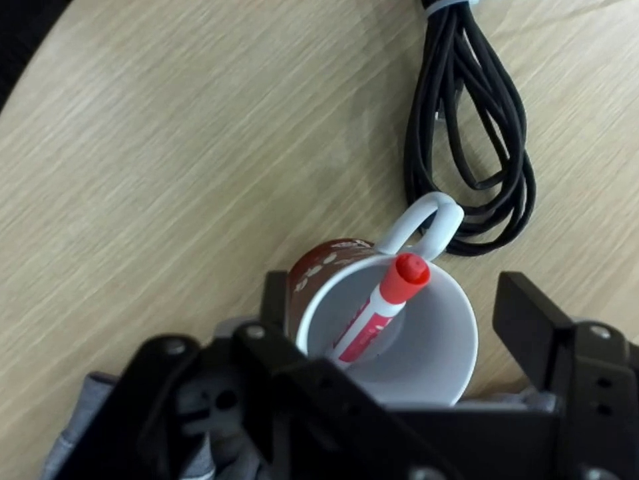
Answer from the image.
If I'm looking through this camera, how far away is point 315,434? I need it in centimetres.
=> 8.5
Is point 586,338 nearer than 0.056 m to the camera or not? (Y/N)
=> N
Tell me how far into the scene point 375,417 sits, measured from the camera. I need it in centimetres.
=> 8.5
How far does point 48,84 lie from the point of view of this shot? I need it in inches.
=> 11.3
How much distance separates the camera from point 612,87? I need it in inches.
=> 13.7
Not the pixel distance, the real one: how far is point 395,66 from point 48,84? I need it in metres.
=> 0.215
